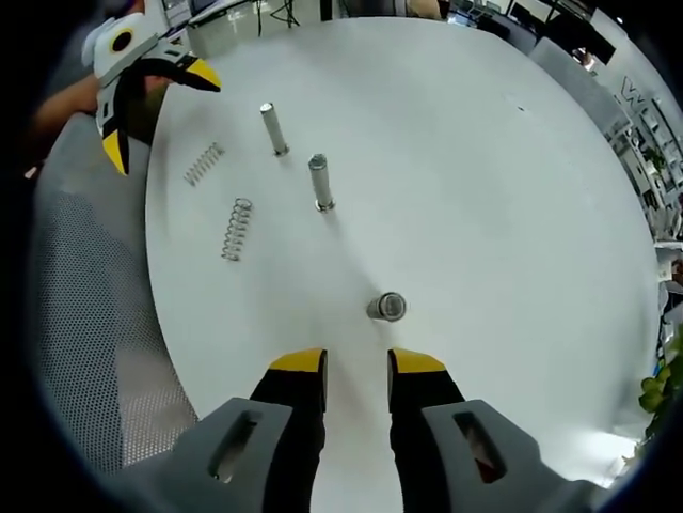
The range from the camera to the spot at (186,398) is 134 mm.
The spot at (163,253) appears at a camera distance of 171 mm.
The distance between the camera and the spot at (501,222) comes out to 185 mm.
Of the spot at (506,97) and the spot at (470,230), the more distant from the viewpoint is the spot at (506,97).
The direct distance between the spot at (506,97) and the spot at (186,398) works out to 621 mm.
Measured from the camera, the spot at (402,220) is 182 mm away.
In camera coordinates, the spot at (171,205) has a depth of 186 mm.
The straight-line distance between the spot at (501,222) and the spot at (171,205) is 343 mm.
